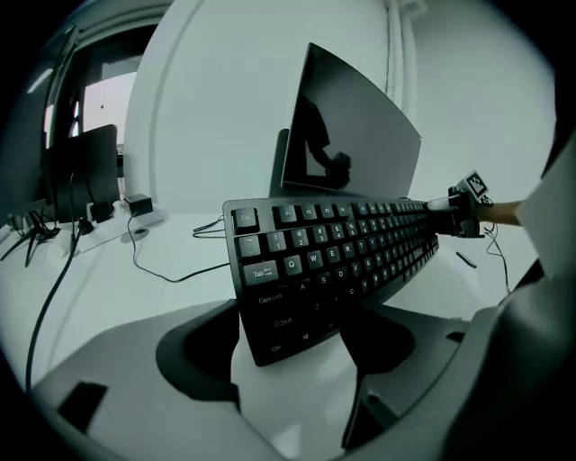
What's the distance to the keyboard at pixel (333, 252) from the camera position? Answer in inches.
Approx. 4 in.

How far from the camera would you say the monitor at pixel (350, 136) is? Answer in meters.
Approx. 0.29 m.

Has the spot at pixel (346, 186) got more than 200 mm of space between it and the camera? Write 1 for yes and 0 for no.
1

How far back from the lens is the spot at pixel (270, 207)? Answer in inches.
Approx. 4 in.

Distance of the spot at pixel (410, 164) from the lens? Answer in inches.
Approx. 17 in.

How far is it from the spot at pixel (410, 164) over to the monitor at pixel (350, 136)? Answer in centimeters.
Approx. 40 cm.

